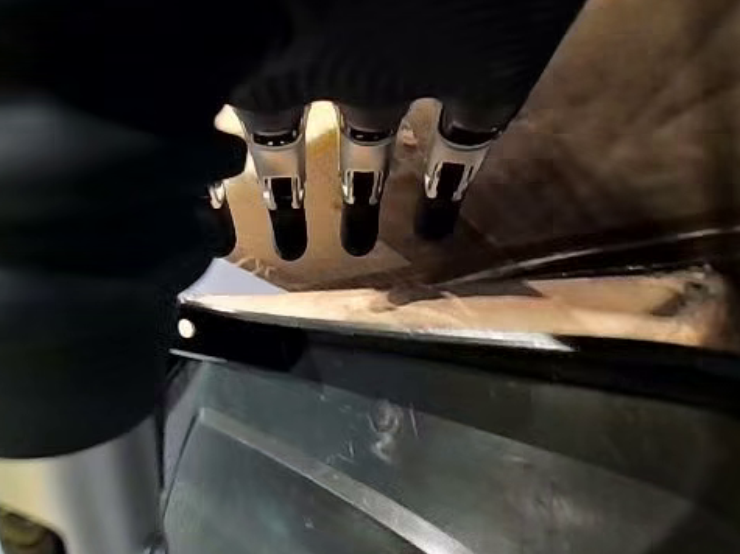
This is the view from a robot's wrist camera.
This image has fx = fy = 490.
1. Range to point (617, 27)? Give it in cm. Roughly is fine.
I'd estimate 13 cm.
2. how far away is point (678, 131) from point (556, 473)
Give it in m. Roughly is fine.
Roughly 0.10 m in a straight line.
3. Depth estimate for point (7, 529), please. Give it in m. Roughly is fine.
The depth is 0.06 m.
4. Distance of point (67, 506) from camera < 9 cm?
yes
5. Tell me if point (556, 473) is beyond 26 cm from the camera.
no
